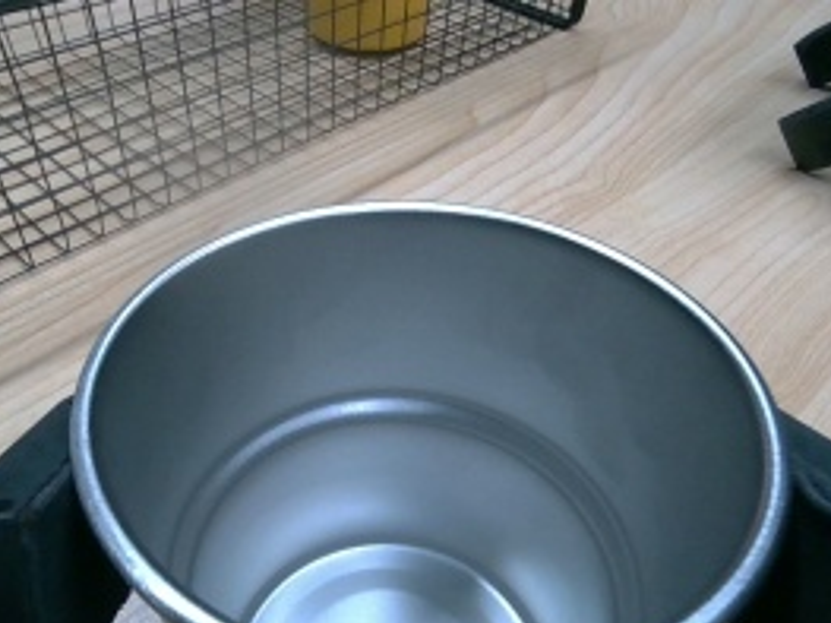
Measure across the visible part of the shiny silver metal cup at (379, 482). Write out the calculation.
Actual span ≈ 6.7 cm
Edges: (80, 482), (782, 482)
Span in pixels = 782 − 80 = 702 px
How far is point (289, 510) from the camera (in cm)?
12.2
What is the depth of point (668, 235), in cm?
24.2
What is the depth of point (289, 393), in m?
0.109
